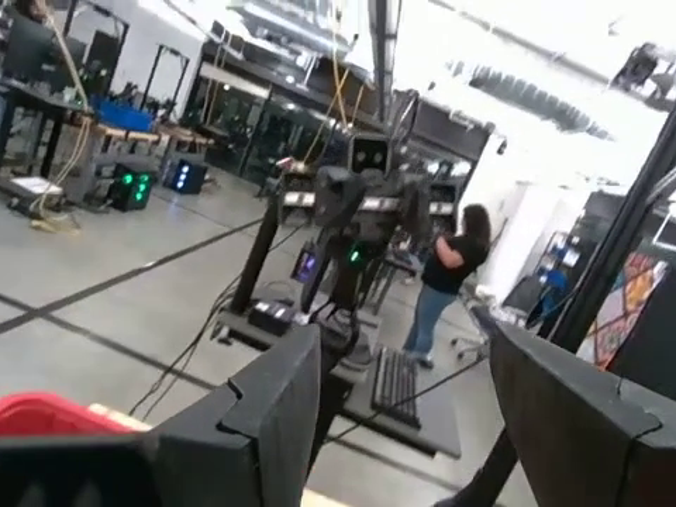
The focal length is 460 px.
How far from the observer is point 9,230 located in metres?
3.481

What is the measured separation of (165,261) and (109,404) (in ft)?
6.701

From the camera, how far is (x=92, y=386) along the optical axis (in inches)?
90.36

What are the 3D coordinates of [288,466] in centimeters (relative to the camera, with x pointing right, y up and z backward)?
(-0.8, -3.4, -7.4)

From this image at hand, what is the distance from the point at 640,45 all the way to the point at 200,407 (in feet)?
15.197

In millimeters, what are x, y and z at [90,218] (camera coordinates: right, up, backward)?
(-2271, 316, -4316)

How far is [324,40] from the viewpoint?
548.8cm

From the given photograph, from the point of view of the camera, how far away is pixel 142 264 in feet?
12.650

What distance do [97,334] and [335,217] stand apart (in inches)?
106.48

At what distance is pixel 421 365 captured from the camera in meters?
1.687

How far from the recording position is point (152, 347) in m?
2.819

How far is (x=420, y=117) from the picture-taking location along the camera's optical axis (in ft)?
18.015

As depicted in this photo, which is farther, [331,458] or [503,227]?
[503,227]

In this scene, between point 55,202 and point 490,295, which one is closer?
point 55,202

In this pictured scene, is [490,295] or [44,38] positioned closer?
[44,38]

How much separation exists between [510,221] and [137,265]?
158.55 inches

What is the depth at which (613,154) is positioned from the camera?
15.433 feet
